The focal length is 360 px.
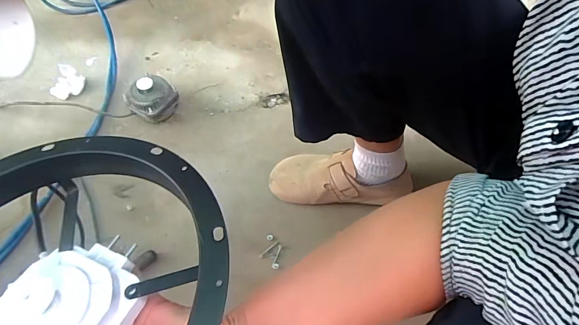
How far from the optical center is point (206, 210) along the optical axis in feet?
0.76

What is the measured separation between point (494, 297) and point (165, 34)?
2.815 ft

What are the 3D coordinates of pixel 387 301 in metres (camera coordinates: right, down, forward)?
(0.071, 0.102, 0.263)

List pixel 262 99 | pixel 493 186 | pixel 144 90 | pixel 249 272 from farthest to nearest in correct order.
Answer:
pixel 262 99 → pixel 144 90 → pixel 249 272 → pixel 493 186

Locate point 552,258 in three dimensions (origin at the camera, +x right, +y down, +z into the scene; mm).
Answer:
(141, 52, 192)

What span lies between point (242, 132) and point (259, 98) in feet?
0.35

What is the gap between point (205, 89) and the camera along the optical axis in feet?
2.56

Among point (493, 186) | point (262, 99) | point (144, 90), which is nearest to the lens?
point (493, 186)

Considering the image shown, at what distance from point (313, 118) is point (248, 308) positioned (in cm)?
25.2

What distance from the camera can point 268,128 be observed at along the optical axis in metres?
0.72

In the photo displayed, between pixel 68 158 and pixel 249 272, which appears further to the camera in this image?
pixel 249 272

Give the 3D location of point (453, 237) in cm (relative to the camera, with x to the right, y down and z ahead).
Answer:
(11.9, 5.4, 25.9)

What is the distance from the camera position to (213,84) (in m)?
0.79

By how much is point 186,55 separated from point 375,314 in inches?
28.58

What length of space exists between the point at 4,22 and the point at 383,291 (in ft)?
0.93

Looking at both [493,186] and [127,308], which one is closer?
[127,308]

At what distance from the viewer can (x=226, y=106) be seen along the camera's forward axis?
76.1cm

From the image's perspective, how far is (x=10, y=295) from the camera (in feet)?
0.78

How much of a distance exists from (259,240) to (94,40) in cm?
61.8

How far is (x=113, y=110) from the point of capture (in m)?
0.73

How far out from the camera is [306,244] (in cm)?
59.4

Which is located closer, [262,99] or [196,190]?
[196,190]

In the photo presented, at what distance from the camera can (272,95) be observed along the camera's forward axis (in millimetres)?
781
